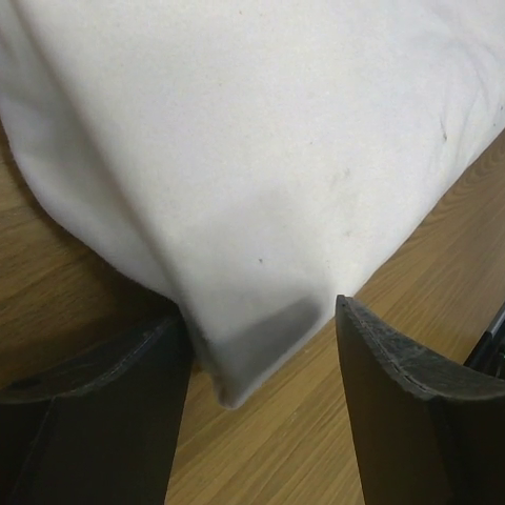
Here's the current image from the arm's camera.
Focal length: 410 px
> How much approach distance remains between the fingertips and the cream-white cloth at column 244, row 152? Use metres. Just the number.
0.024
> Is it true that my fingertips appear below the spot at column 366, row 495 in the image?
no
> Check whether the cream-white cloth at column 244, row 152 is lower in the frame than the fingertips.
no
